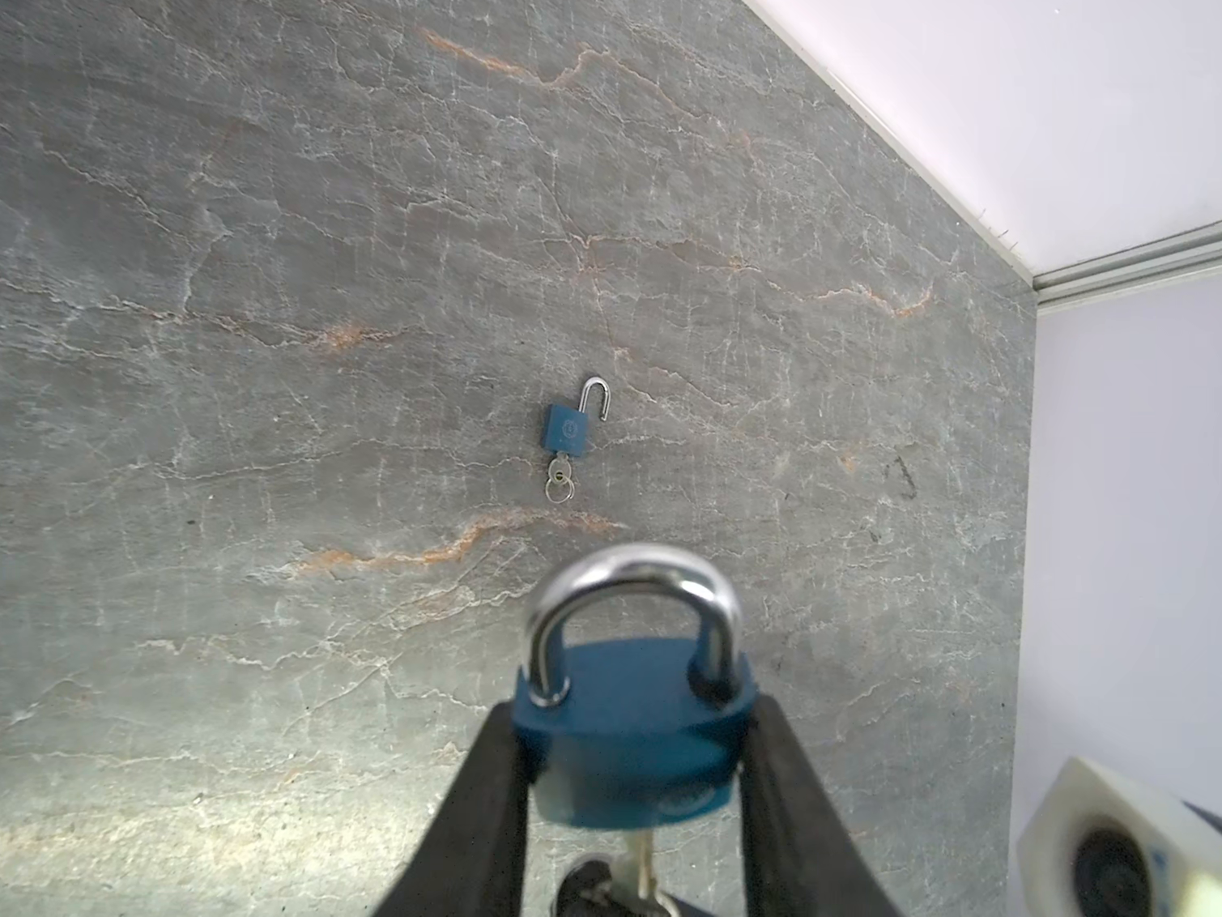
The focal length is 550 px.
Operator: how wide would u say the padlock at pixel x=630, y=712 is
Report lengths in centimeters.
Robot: 3.6 cm
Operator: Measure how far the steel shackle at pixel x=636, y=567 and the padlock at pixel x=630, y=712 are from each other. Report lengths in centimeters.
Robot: 2.3 cm
